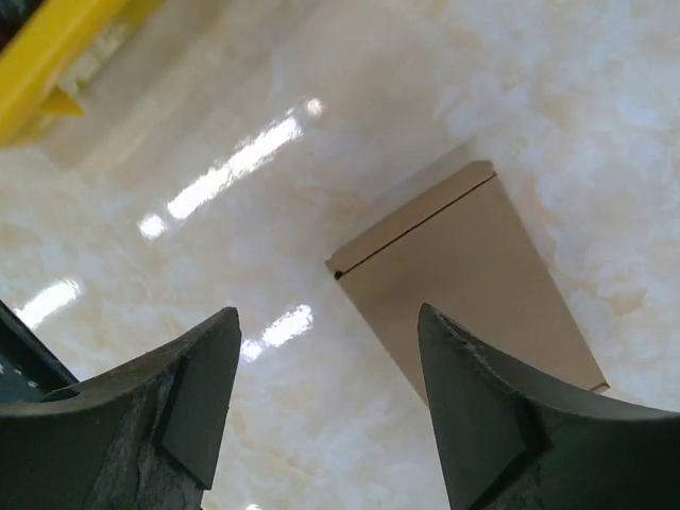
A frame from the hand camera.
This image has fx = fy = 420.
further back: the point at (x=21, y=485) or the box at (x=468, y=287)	The box at (x=468, y=287)
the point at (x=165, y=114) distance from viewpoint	0.19m
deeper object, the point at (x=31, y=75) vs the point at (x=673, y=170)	The point at (x=673, y=170)
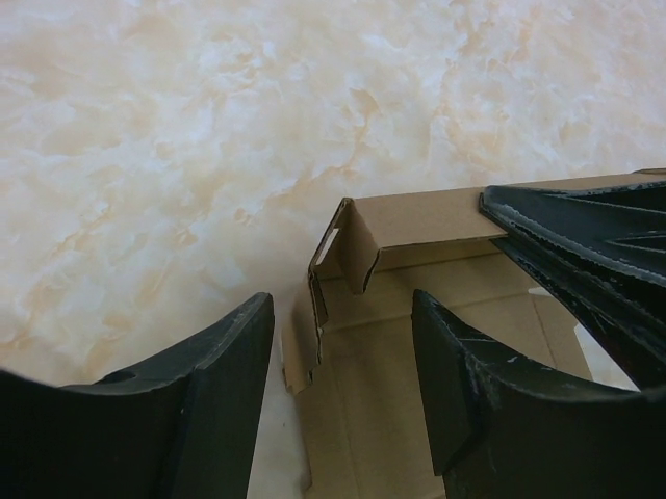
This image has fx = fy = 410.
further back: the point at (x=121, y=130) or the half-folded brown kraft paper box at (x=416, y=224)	The point at (x=121, y=130)
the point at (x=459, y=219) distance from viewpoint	0.13m
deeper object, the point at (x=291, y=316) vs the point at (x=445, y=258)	The point at (x=445, y=258)
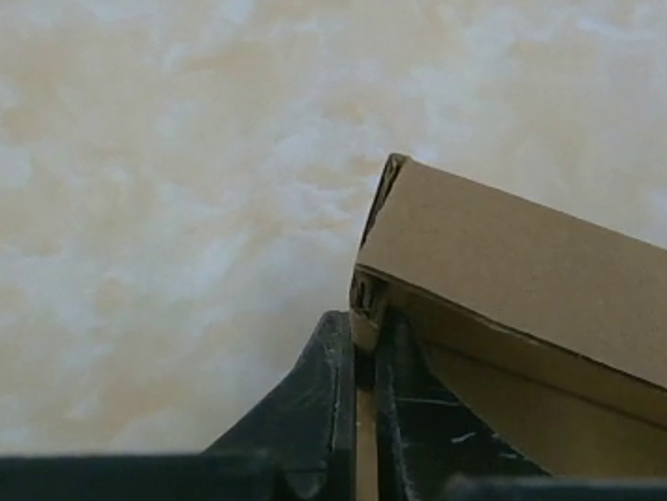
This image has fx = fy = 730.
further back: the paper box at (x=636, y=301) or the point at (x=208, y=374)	The point at (x=208, y=374)
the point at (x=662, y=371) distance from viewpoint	0.13m
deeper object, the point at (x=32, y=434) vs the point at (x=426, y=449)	The point at (x=32, y=434)
